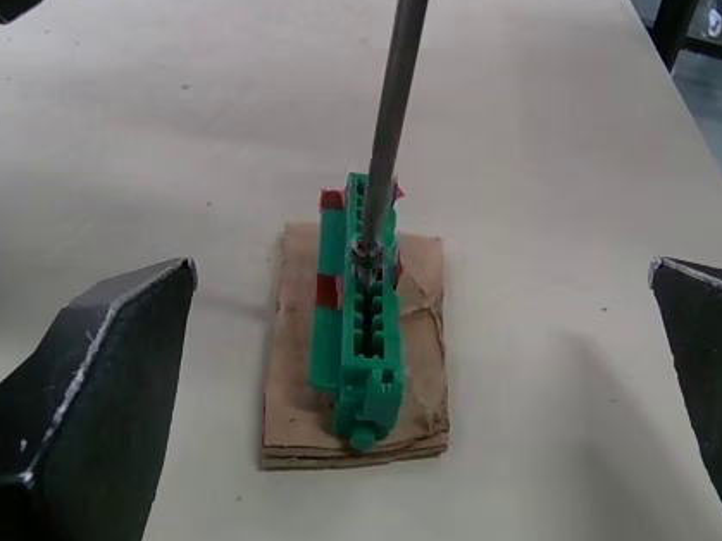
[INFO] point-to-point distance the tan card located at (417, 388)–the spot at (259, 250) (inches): 1.7
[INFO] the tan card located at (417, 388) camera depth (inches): 4.1
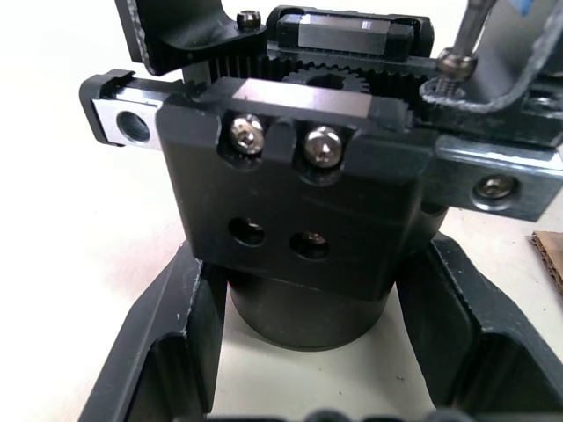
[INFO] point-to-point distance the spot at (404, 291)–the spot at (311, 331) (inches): 0.9
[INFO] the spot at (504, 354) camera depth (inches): 2.3
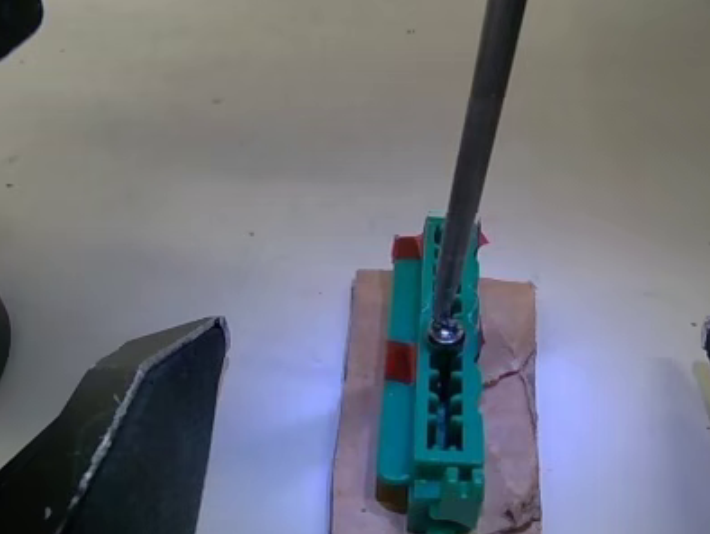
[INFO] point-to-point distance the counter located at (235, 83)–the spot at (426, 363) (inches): 3.7
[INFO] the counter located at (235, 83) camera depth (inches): 6.4
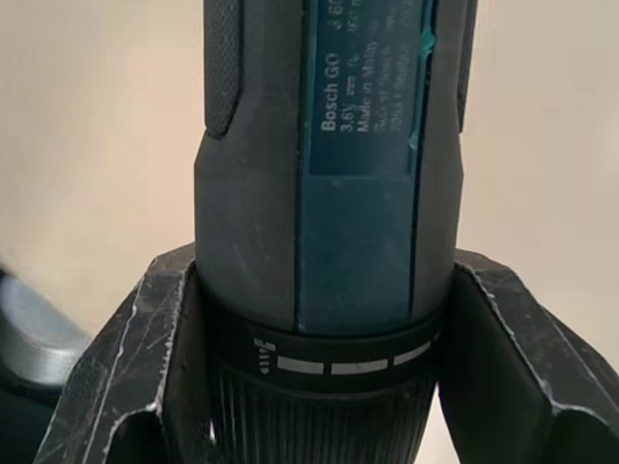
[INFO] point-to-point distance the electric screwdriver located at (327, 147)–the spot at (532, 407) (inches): 1.5
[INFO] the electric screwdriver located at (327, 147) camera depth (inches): 2.4
